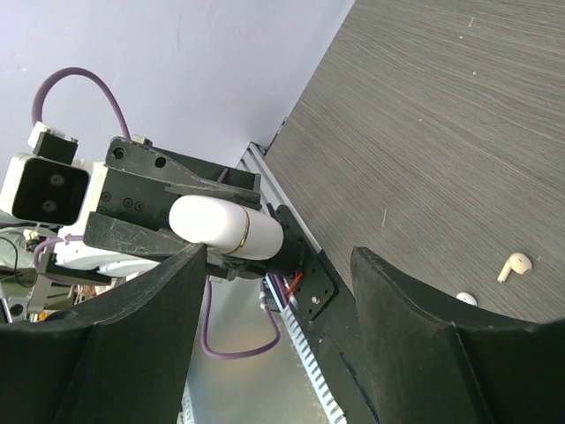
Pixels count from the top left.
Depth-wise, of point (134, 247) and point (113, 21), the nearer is point (134, 247).
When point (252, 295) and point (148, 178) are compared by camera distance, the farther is point (252, 295).
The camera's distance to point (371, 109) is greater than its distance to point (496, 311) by one hundred seventy-seven millimetres.
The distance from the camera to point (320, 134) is five hundred sixty millimetres.
